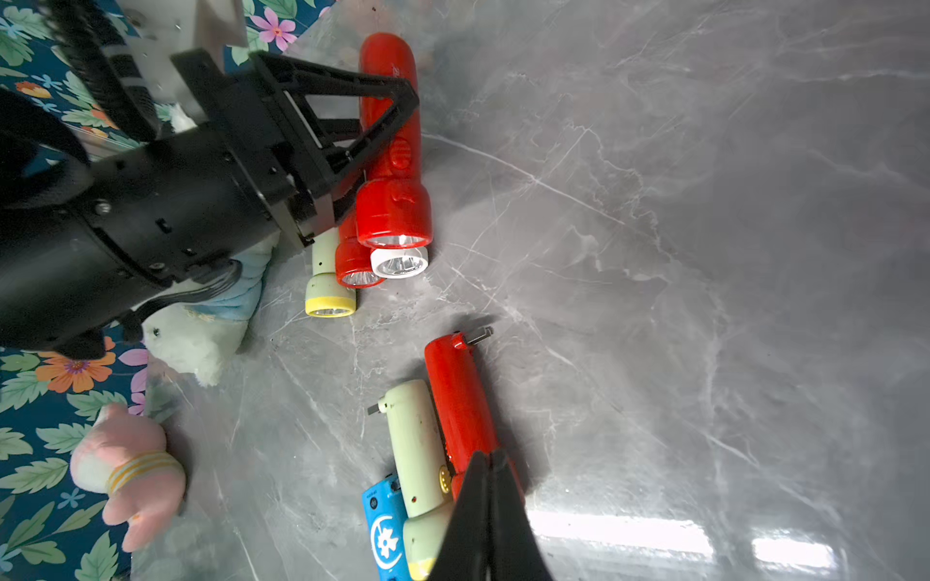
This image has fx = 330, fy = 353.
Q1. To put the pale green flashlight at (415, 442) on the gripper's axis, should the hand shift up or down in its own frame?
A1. Down.

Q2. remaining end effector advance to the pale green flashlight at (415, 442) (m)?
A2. Around 0.106 m.

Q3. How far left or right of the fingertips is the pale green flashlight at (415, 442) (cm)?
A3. Left by 5.0 cm.

